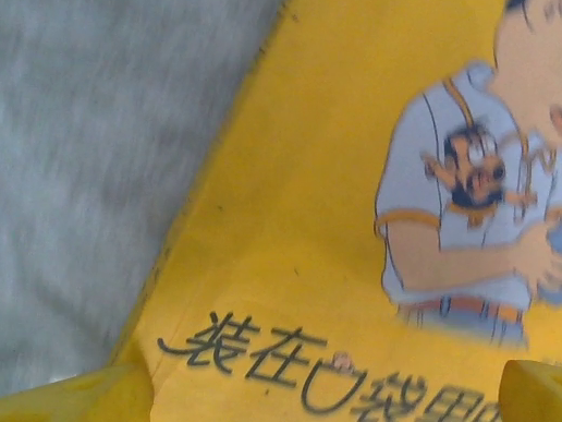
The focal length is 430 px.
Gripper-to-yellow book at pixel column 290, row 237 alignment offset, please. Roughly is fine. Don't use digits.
one centimetre to the left and three centimetres up
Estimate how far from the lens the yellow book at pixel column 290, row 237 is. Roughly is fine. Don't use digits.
nine centimetres
